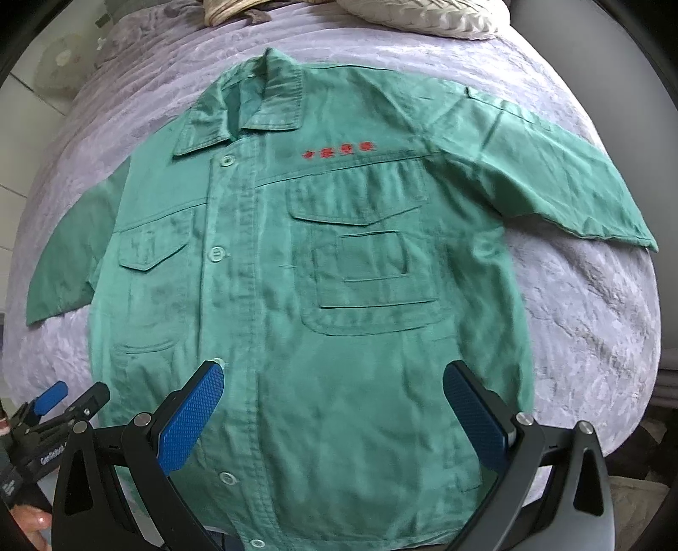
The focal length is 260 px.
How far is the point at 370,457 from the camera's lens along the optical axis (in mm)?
170

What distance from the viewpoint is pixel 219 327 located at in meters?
0.222

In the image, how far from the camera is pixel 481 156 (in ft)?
0.750

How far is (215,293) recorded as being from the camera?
23.4 cm

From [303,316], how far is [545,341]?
22.6 cm

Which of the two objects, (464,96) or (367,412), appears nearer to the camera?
(367,412)

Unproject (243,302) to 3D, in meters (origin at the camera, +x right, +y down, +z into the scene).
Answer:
(-0.083, 0.012, 0.228)

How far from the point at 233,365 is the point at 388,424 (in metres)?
0.134

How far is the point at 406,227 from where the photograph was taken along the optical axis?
229 millimetres

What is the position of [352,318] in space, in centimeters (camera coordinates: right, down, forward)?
(1.4, 2.4, 21.3)

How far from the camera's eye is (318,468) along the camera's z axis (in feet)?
0.562

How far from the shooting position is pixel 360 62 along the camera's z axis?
267 mm

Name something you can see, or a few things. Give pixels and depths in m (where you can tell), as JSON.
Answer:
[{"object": "lilac bedspread", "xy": [593, 305]}, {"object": "cream ruffled pillow", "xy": [423, 16]}, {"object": "white fan", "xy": [63, 57]}, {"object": "green work jacket", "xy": [321, 296], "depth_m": 0.221}]

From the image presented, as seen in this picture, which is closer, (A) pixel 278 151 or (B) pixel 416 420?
(B) pixel 416 420

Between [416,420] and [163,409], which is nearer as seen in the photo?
[163,409]

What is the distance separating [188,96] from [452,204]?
1.442ft

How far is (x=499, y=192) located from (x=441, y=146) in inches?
3.06

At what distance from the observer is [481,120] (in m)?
0.235
